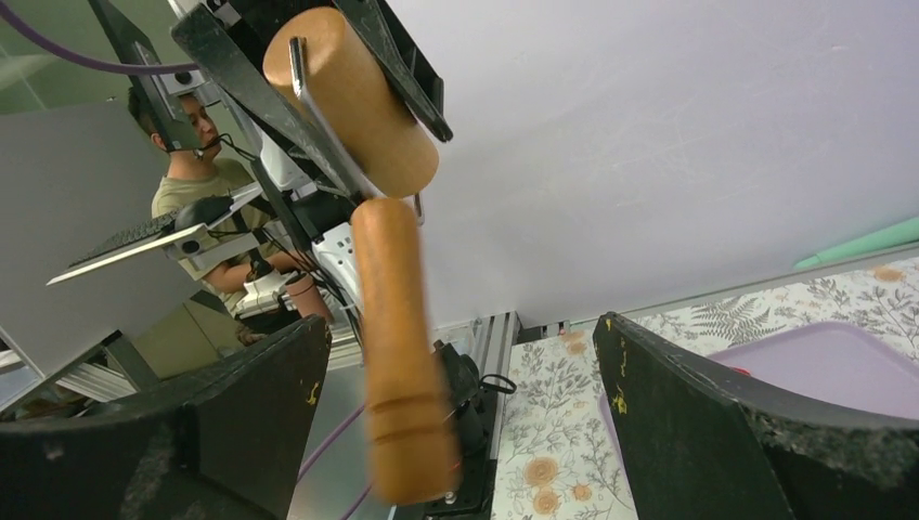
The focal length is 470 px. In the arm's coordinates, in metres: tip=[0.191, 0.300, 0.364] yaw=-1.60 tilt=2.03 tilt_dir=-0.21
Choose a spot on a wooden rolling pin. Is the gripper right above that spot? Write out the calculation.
Wooden rolling pin: at (377, 129)
Spot straight below the gripper: below the picture
Offset right in the picture ≈ -0.017 m
Offset up in the picture ≈ 0.082 m
Picture right, in the arm's axes = (cos(yaw), sin(yaw)) = (cos(-1.60), sin(-1.60)) = (-0.029, -1.000)
Picture up, in the arm's axes = (-sin(yaw), cos(yaw)) = (1.000, -0.029)
Move = offset right × picture right + offset up × picture up = -0.017 × (-0.029, -1.000) + 0.082 × (1.000, -0.029) = (0.082, 0.015) m
Goal = tip + move = (0.191, 0.300) + (0.082, 0.015) = (0.273, 0.315) m
Distance to move = √(0.082² + 0.015²) = 0.083 m
Lined up (within 0.02 m)? 0.083 ≥ 0.02, so no
